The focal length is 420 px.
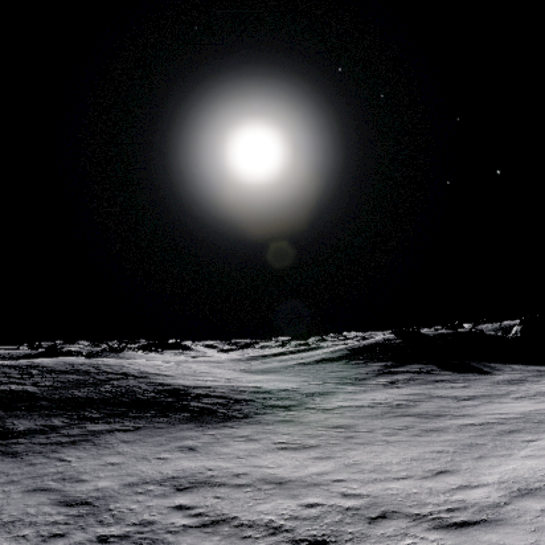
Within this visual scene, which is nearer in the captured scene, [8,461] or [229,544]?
[229,544]

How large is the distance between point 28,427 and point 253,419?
27.7ft

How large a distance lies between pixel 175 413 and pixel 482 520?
1330 centimetres

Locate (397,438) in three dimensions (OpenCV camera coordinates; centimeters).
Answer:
(380, 517, 1254)

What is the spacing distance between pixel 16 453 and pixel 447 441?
1311cm

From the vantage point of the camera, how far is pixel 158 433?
49.1ft

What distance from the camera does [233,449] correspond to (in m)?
12.5

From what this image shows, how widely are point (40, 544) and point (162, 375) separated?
778 inches

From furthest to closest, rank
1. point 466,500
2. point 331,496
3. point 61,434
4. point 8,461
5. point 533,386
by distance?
point 533,386
point 61,434
point 8,461
point 331,496
point 466,500

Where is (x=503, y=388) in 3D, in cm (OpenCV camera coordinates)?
(1118, 582, 1991)

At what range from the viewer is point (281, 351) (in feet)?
178

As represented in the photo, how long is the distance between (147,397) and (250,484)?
11673mm

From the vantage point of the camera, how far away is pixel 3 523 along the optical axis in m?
8.42

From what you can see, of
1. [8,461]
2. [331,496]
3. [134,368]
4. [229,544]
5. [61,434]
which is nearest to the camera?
[229,544]

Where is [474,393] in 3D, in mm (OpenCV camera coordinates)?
(9373, 5826, 19126)

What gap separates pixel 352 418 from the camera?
15534 mm

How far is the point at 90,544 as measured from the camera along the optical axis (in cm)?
732

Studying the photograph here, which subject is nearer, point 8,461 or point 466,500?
point 466,500

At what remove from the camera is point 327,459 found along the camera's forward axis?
437 inches

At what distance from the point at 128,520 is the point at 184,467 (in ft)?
9.91

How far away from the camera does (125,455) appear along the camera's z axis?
41.1ft

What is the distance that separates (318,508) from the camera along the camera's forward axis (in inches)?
313

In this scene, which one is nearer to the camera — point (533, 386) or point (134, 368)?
point (533, 386)
